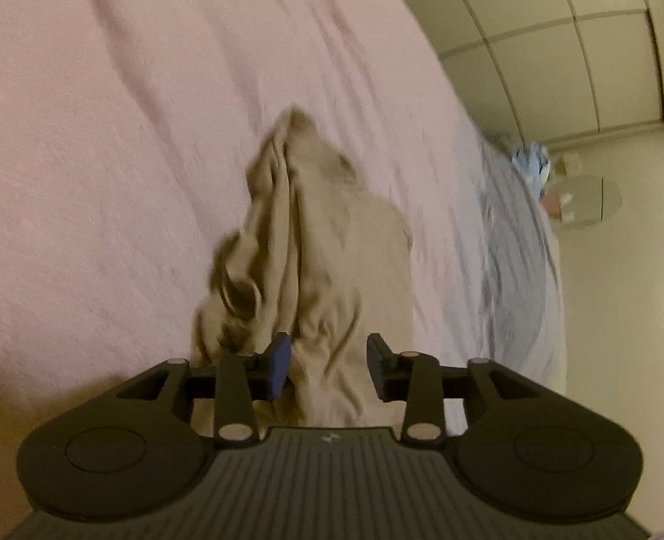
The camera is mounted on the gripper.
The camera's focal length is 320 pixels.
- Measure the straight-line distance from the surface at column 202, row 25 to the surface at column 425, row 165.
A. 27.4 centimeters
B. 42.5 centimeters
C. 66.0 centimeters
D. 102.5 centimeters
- B
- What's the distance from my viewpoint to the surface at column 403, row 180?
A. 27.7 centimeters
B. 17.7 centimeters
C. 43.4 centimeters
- C
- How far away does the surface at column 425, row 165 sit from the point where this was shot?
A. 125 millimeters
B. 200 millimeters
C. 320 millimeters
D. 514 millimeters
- D
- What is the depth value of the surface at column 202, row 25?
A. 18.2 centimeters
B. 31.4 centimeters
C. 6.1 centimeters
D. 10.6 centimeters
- A
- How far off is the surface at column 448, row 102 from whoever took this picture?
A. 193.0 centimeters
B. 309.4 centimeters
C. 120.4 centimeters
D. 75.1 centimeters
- D
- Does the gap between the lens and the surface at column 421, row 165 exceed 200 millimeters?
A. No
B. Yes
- B
